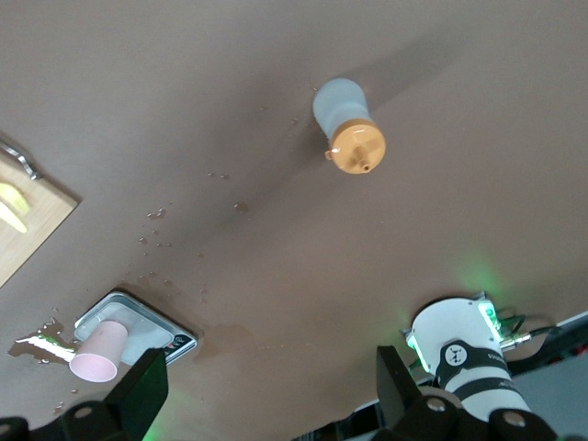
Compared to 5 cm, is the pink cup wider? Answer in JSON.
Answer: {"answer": true}
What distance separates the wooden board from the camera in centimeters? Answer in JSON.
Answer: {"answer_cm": 54.1}
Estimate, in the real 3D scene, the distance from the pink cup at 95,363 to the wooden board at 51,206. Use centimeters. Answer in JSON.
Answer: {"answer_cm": 27.0}
